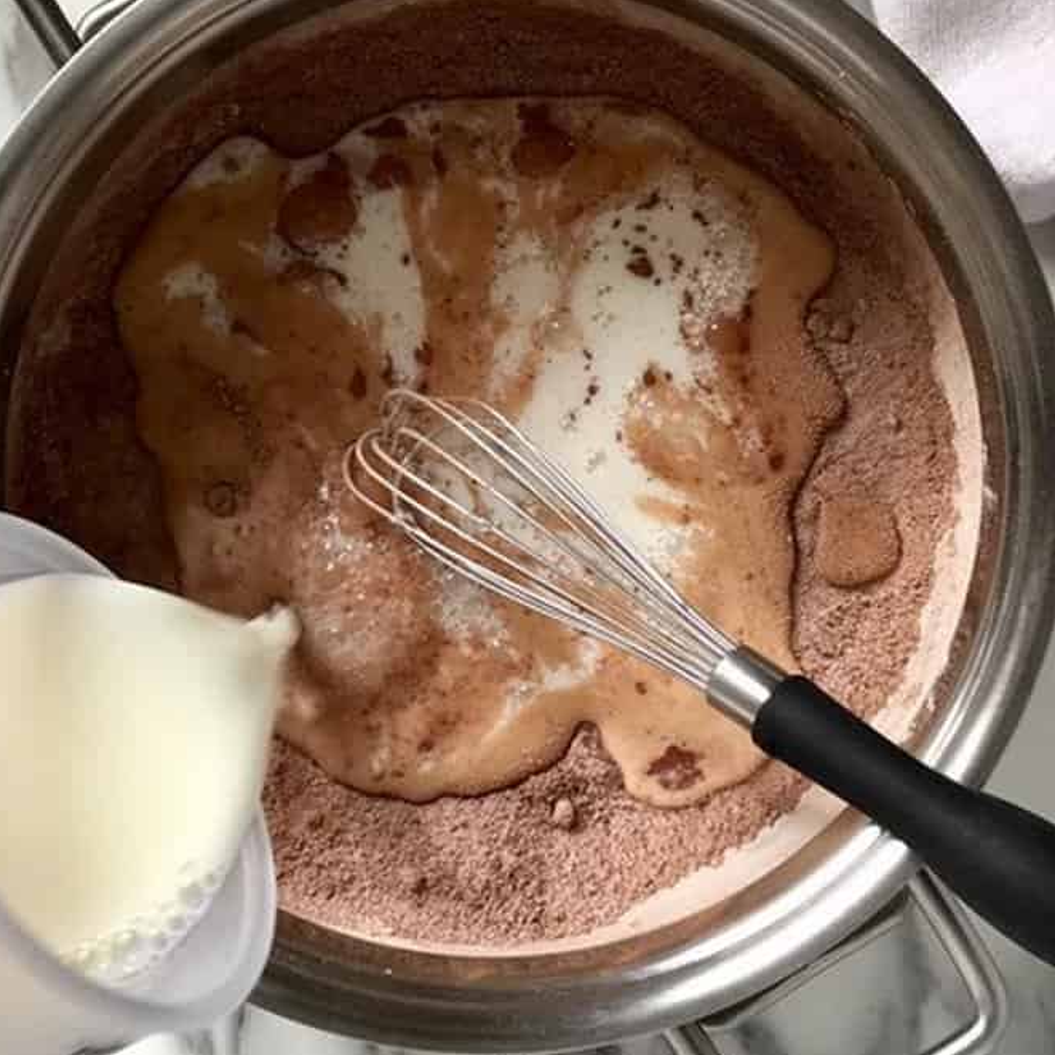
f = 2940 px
Quick one: depth of the silver pot? Tell me briefly. -> It's about 60.9 cm away.
